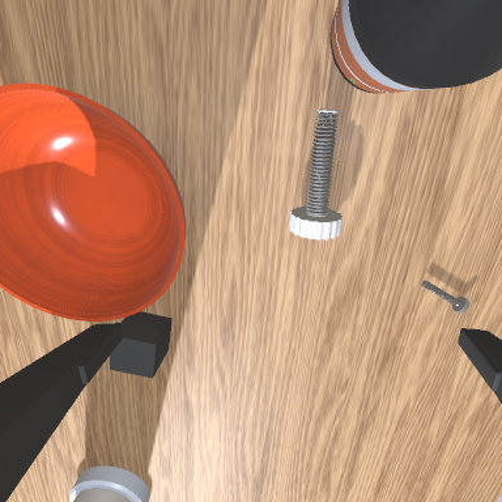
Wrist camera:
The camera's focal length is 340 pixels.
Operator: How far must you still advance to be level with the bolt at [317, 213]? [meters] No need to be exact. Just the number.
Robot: 0.16
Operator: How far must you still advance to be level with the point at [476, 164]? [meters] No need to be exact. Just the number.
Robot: 0.18
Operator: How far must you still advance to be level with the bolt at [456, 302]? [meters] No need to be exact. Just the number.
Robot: 0.17
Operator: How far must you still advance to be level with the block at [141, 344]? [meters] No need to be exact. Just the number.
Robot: 0.15
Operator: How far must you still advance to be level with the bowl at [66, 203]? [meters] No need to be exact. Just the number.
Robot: 0.18
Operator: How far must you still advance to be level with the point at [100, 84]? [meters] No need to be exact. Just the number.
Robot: 0.18
